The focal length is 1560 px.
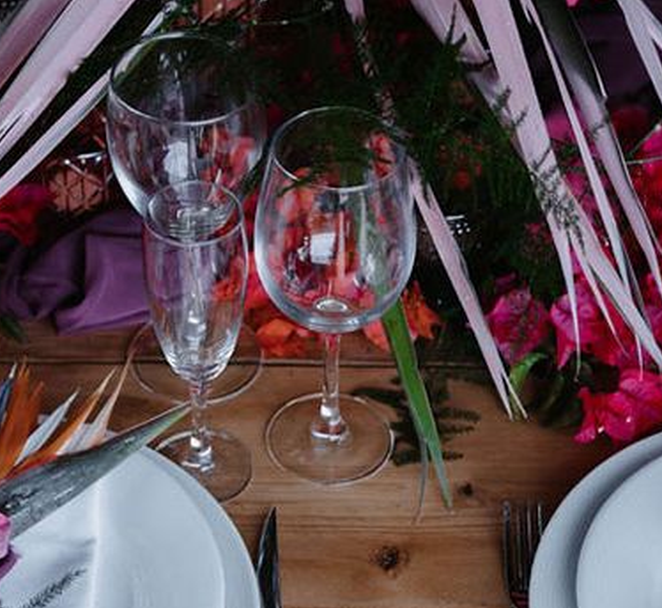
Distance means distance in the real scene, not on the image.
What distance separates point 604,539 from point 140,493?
10.7 inches

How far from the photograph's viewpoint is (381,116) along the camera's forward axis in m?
0.96

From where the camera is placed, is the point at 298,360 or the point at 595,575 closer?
the point at 595,575

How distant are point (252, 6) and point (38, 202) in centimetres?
22

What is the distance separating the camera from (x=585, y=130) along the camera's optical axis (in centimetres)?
96

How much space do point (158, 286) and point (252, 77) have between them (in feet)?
0.50

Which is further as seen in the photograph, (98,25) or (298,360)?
(298,360)

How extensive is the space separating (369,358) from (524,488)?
0.16 metres

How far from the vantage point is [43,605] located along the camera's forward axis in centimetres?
83

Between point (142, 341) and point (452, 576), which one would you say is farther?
point (142, 341)

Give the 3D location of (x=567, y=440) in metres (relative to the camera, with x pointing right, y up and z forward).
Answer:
(0.15, -0.09, 1.01)

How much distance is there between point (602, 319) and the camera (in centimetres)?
102

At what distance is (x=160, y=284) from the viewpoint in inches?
35.1

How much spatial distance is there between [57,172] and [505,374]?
1.18 feet

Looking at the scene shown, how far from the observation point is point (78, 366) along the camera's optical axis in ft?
3.51

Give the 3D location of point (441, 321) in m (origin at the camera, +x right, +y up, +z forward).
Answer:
(0.08, -0.01, 1.06)

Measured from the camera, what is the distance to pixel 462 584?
92 cm

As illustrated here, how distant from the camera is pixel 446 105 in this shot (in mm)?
967

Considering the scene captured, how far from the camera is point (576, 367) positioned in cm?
101

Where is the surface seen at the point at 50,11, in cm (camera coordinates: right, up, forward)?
(-17, 17, 95)

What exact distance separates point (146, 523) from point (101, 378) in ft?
0.61
